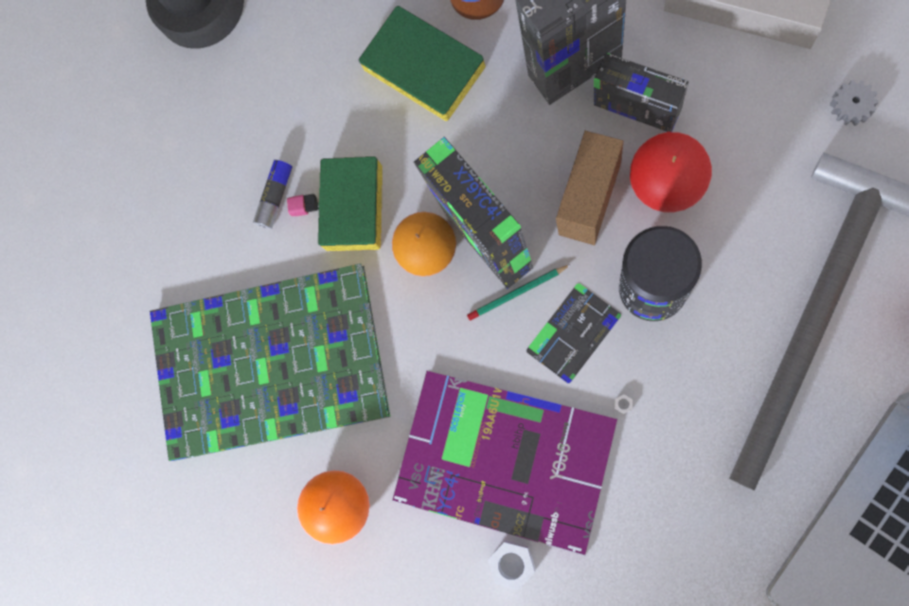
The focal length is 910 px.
Need depth of the sponge seen at (350, 204) from the camera. Give it in inches. -> 35.9 inches
What is the distance between the spot at (775, 462) and the hammer seen at (819, 303), measured point to point, in inches? -> 6.0 inches
Could you tell me how far apart the book seen at (506, 461) and the box seen at (589, 187) really are, in inches? -> 10.6 inches
